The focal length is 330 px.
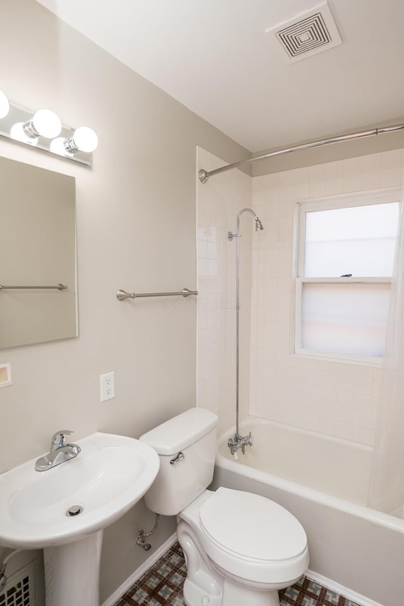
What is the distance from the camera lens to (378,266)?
220cm

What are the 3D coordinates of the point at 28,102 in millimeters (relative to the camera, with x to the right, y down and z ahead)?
(-611, -705, 1171)

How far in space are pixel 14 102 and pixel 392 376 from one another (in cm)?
200

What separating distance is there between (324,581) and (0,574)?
4.93ft

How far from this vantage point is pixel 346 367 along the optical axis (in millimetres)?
2260

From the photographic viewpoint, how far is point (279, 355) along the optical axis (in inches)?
100

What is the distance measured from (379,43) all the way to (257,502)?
2112 millimetres

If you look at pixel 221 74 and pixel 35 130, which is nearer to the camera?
pixel 35 130

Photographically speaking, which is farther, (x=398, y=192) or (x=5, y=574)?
(x=398, y=192)

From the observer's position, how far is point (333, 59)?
1.50 meters

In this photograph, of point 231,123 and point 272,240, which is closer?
point 231,123

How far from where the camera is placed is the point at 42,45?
3.95ft

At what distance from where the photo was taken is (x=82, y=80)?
4.43 ft

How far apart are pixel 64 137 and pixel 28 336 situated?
0.76 m

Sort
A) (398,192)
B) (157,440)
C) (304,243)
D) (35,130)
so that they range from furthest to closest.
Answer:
(304,243)
(398,192)
(157,440)
(35,130)

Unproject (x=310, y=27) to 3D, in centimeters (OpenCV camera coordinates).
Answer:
(43, -108, 131)

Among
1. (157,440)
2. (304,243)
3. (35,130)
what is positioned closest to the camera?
(35,130)

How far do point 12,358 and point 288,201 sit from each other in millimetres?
2062

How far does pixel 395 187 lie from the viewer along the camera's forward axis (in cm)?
206

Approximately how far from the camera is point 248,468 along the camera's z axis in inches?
74.8

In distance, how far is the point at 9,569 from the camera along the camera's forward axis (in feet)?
3.78

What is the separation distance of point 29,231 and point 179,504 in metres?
1.37

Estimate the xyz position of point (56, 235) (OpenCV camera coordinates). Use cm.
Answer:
(-55, -25, 126)
